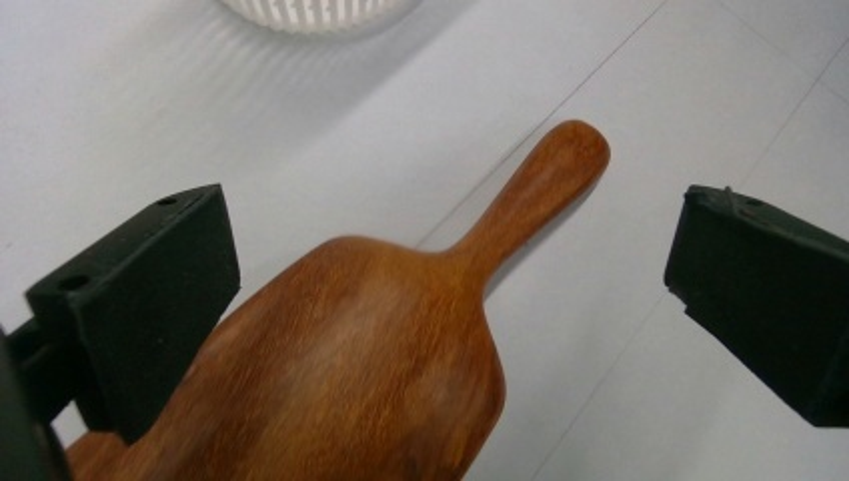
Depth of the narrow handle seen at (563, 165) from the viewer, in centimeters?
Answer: It's about 17.9 centimeters away.
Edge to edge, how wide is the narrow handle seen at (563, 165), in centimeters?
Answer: Just about 2.2 centimeters.
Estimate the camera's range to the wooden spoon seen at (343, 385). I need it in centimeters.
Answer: 12.0 centimeters or so.
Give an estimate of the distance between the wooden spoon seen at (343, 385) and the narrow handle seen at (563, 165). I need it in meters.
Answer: It comes to 0.122 meters.
